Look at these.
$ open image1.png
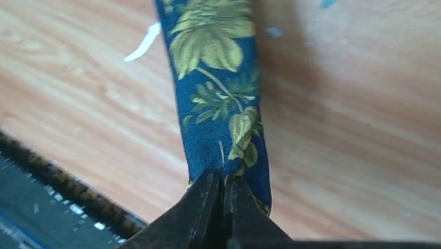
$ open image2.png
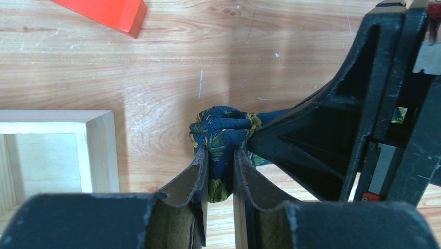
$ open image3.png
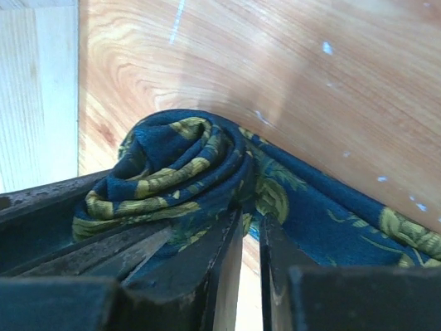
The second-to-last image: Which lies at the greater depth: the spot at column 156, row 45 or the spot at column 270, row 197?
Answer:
The more distant is the spot at column 156, row 45.
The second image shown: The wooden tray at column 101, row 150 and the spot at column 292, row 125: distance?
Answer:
Roughly 12.8 centimetres in a straight line.
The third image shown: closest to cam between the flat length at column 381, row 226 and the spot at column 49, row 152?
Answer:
The flat length at column 381, row 226 is the nearer one.
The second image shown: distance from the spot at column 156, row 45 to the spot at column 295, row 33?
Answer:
Straight line: 11.8 centimetres.
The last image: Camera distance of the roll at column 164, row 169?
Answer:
I'd estimate 12.4 centimetres.
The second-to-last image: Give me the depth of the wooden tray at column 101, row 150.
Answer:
Maybe 15.5 centimetres.
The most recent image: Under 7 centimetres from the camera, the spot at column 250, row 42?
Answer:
no
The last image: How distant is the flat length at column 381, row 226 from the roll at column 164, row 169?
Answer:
I get 7.8 centimetres.
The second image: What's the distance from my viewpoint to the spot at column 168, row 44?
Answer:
It's roughly 17.8 centimetres from the lens.
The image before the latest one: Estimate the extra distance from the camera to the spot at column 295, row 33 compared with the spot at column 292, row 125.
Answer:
By about 6.0 centimetres.
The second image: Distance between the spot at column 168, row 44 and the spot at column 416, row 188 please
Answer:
approx 17.5 centimetres
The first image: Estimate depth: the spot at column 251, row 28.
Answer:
Approximately 15.6 centimetres.
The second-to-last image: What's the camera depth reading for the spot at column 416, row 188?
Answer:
Estimated at 8.7 centimetres.
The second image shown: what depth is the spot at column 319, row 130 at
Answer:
Its depth is about 12.5 centimetres.
